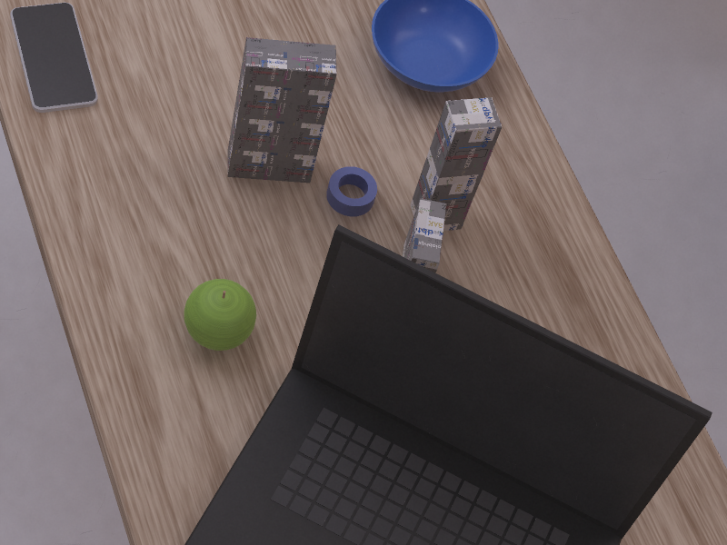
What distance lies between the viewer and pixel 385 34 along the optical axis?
175.4 centimetres

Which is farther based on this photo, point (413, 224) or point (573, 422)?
point (413, 224)

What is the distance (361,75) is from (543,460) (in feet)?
1.729

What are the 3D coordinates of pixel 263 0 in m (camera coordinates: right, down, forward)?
(-0.116, -0.313, 1.771)

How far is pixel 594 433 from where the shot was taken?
1375mm

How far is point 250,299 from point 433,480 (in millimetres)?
247

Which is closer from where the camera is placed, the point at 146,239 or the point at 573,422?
the point at 573,422

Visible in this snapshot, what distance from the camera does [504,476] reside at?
4.848ft

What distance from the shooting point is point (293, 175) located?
1.629m

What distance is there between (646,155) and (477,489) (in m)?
1.403

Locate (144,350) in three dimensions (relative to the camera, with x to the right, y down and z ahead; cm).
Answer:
(-21.4, 7.6, 149.9)

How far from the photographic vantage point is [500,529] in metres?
1.447

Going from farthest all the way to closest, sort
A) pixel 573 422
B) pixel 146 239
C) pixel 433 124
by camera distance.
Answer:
pixel 433 124 > pixel 146 239 > pixel 573 422

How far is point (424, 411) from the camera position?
146.0 cm

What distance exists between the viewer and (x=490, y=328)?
133.6cm

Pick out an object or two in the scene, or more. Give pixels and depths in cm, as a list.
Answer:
- phone (54, 57): 166.3 cm

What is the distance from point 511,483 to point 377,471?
130mm

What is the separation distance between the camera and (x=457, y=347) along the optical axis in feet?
4.505
